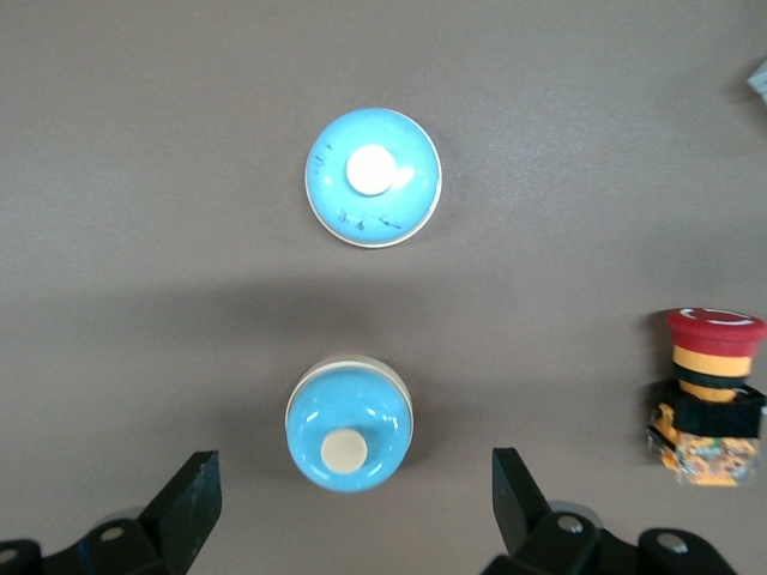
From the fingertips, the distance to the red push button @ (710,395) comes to 0.161 m.
